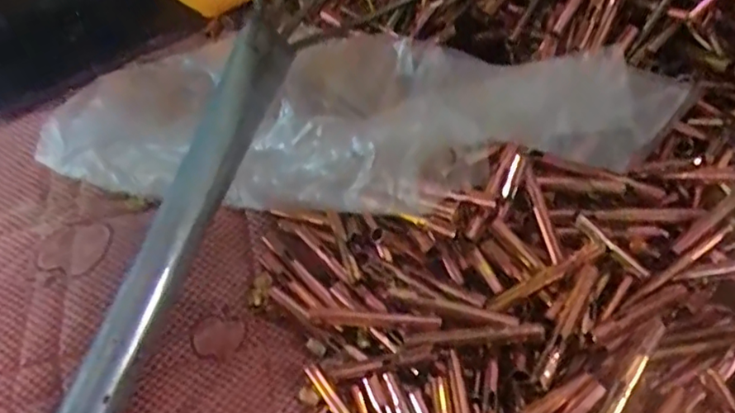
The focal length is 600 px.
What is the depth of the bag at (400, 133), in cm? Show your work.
Edge pixels: (46, 120), (674, 120)
Actual size ~ 33.7 cm
Size in the image = 674 - 46 = 628 px
Depth = focal length * actual size / size in the image = 600 * 33.7 / 628 = 32.2 cm
